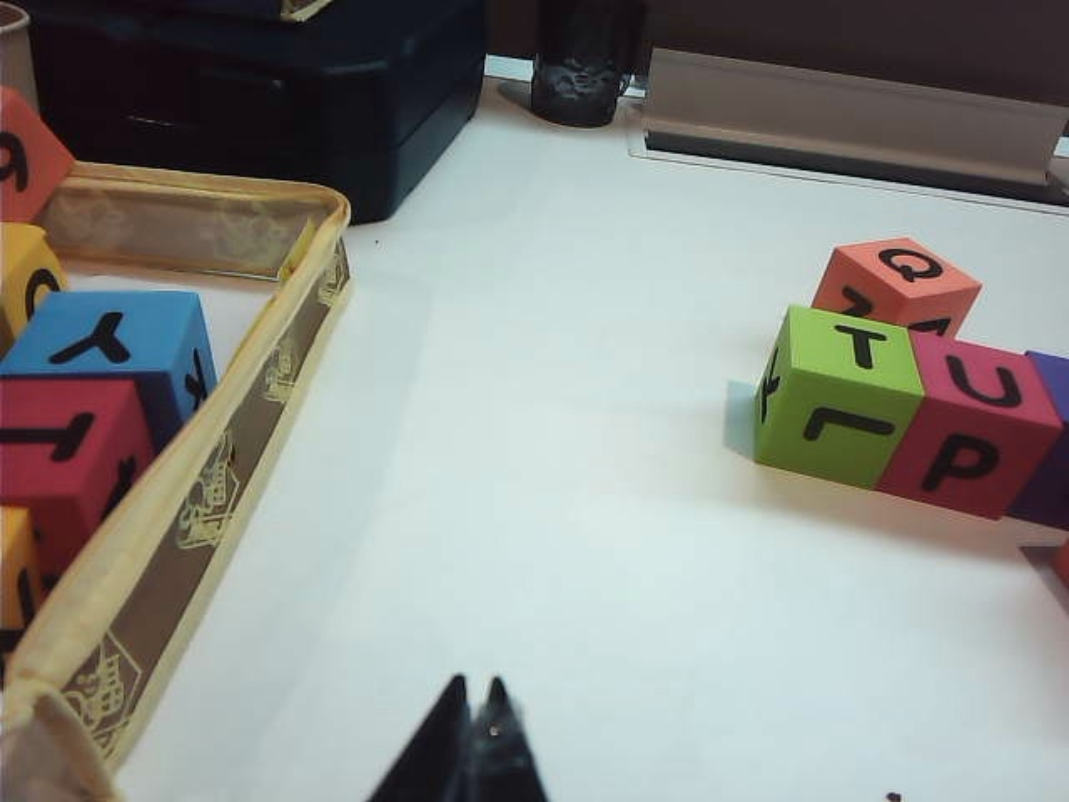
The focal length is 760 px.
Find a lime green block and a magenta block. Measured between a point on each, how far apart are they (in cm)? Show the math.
Lime green block: at (841, 391), depth ≈ 29.1 cm
Magenta block: at (981, 433), depth ≈ 28.9 cm
Offset across the image ≈ 5.4 cm
Depth offset = 29.1 - 28.9 = 0.2 cm
Straight-line distance = sqrt(offset across the image^2 + depth offset^2) = sqrt(5.4^2 + 0.2^2) = 5.4 cm
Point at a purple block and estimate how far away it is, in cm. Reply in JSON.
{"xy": [1041, 502], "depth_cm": 30.4}
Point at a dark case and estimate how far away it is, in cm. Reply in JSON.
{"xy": [351, 99], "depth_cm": 40.0}
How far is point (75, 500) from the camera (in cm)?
19.7
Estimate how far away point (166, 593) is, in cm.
21.3
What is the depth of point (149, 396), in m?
0.24
